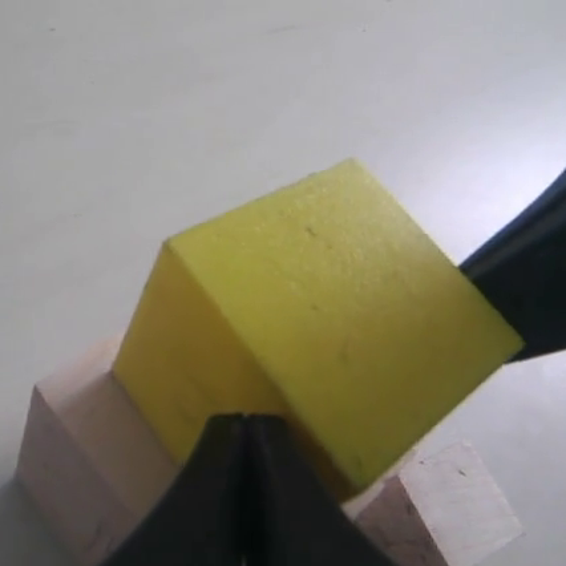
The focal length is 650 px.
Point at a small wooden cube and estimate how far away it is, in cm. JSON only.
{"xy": [440, 514], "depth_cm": 23.3}
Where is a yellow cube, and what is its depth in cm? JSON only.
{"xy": [307, 306], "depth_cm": 12.1}
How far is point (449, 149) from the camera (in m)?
0.423
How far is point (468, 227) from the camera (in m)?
0.387
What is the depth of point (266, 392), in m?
0.116
